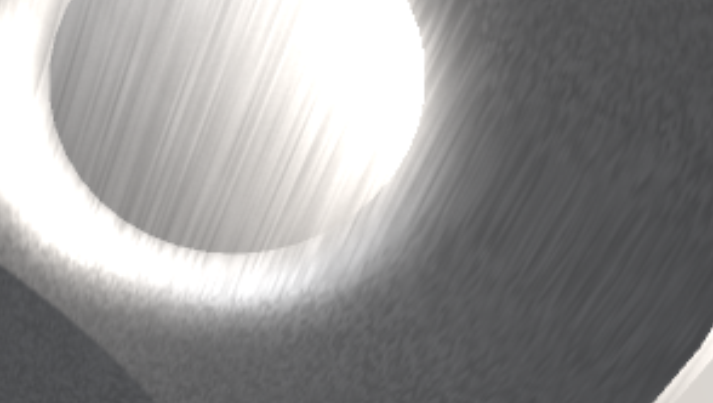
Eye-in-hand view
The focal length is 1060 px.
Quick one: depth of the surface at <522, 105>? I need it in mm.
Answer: 187 mm
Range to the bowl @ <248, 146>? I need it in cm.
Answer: 19.1 cm
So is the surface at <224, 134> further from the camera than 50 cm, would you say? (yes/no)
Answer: no
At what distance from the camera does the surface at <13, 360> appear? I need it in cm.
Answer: 18.7 cm
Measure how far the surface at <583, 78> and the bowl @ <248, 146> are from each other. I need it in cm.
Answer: 5.7 cm
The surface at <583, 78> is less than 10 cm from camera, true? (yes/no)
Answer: no
